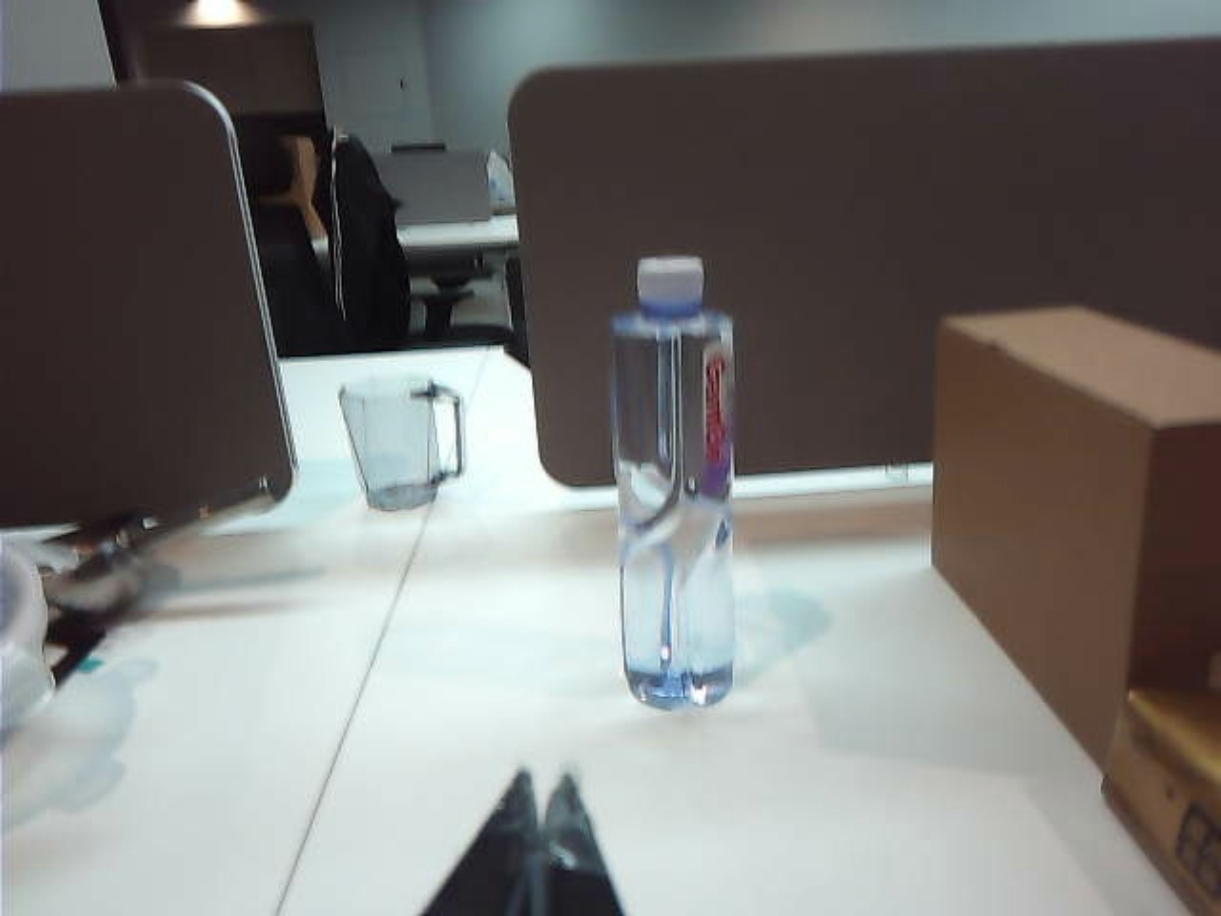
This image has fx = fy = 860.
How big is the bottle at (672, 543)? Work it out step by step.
Real size: about 24.0 cm
Edge pixels: (671, 258), (674, 706)
Apparent size = sqrt((674 - 671)^2 + (706 - 258)^2) = 448 px
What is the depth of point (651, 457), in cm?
43.3
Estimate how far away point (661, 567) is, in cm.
45.4
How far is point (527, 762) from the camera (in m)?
0.440
